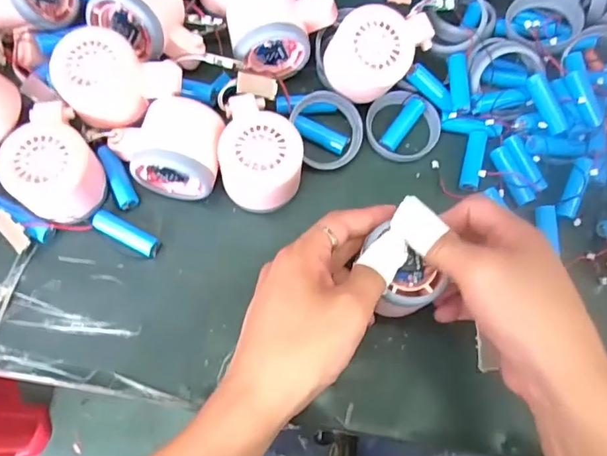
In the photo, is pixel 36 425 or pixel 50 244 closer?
pixel 50 244

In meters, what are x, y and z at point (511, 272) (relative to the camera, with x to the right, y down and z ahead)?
(0.113, 0.024, 0.273)

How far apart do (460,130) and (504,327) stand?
190 mm

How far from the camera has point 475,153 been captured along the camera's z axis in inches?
15.97

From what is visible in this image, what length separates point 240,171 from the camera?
0.343 m

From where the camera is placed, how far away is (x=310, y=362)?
0.261 m

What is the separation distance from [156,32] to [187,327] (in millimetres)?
217

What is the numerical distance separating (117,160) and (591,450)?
0.348 metres

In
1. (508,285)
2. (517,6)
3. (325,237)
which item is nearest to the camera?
(508,285)

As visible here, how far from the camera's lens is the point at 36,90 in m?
0.374

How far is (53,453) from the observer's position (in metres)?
0.969

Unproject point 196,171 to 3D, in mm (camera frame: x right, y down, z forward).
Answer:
(-76, -40, 354)

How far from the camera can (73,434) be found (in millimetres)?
990

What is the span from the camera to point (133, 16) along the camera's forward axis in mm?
366

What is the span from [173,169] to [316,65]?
0.155 meters

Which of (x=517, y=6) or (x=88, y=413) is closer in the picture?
(x=517, y=6)

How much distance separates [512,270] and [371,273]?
0.254 ft

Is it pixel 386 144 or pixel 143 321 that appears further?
pixel 386 144

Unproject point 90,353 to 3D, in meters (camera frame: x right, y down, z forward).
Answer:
(-0.146, 0.086, 0.337)

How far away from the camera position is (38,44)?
15.10 inches

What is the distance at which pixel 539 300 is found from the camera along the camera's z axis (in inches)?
10.50

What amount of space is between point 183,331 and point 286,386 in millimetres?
120

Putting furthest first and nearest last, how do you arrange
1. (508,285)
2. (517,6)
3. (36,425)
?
(36,425) > (517,6) > (508,285)
